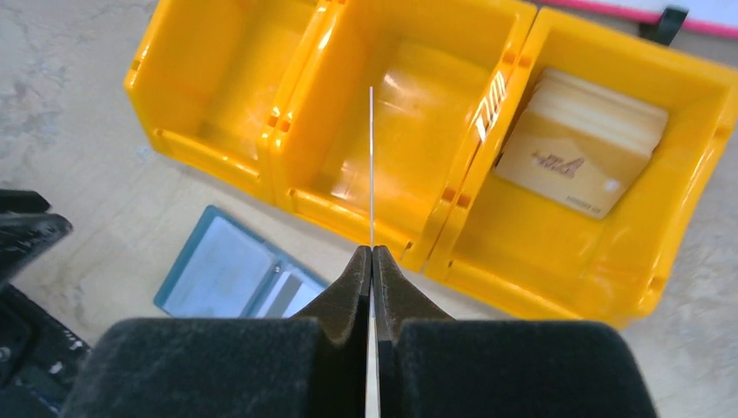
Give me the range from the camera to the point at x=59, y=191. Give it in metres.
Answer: Depth: 0.36 m.
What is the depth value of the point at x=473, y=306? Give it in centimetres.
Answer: Around 29 cm.
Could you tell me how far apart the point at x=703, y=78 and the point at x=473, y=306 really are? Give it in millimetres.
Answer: Around 200 mm, point to point.
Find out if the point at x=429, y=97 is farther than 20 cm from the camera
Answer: Yep
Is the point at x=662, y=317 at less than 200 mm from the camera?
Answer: Nope
